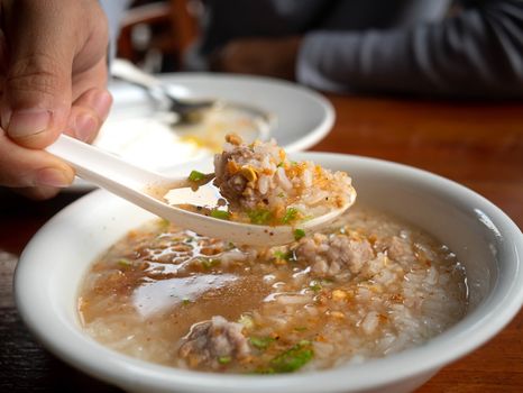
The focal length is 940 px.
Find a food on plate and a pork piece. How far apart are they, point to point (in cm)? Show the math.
Food on plate: at (273, 298), depth ≈ 29.4 cm
Pork piece: at (333, 254), depth ≈ 30.4 cm
Offset in the image plane ≈ 2.4 cm
Depth offset = 30.4 - 29.4 = 1.0 cm
Straight-line distance = sqrt(offset in the image plane^2 + depth offset^2) = sqrt(2.4^2 + 1.0^2) = 2.6 cm
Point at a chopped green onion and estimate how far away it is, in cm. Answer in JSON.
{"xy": [292, 358], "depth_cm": 26.2}
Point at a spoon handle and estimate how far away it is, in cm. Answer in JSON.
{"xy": [101, 165], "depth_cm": 30.8}
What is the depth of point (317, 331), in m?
0.277
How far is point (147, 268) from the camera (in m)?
0.316
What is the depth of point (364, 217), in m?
0.341
